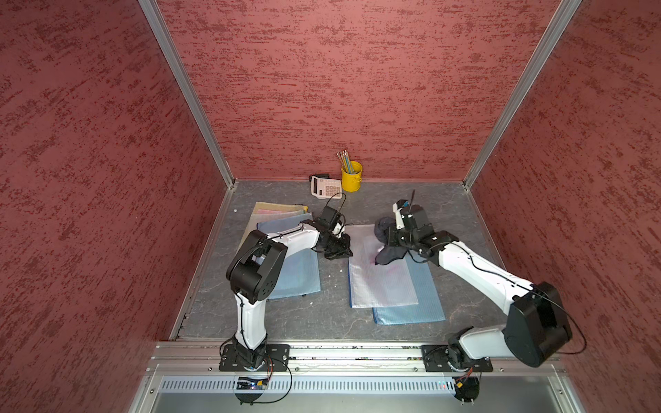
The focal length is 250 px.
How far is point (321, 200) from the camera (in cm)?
115.2
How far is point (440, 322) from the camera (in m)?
0.83
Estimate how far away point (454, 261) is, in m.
0.56
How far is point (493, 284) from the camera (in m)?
0.48
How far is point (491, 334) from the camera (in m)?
0.54
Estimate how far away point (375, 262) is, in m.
0.90
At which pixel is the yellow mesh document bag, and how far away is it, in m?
(266, 207), 1.133 m
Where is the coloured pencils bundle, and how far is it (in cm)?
(348, 167), 113.3 cm
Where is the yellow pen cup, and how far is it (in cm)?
(351, 182), 114.7 cm
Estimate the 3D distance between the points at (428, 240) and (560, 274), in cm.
48.0
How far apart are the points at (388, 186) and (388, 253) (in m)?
0.46
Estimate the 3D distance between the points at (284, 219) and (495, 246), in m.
0.91
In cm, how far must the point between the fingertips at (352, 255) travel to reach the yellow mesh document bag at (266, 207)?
45.9
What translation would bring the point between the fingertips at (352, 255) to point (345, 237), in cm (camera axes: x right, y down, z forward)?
-2.7, -7.5, -7.3
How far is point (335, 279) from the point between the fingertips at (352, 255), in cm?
10.8
